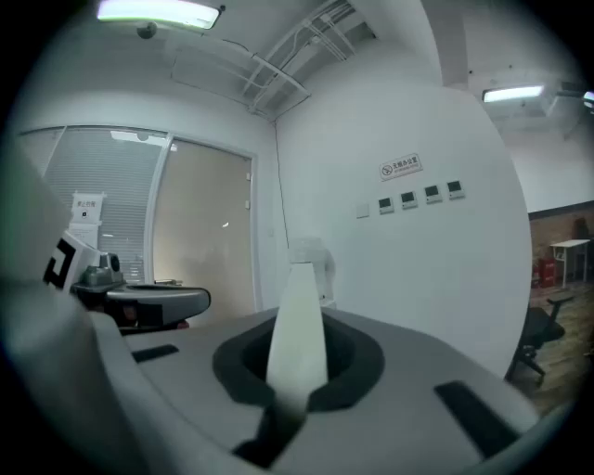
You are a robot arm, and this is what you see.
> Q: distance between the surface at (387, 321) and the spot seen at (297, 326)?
Approx. 0.957 meters
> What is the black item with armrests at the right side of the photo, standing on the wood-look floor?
It is an office chair.
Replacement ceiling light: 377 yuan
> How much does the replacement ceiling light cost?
The replacement ceiling light costs 377 yuan.
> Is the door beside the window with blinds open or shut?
It looks shut.
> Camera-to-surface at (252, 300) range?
Approx. 1.322 meters
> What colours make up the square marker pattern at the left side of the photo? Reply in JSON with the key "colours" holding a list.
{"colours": ["black", "white"]}
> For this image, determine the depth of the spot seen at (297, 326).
Approx. 0.062 meters
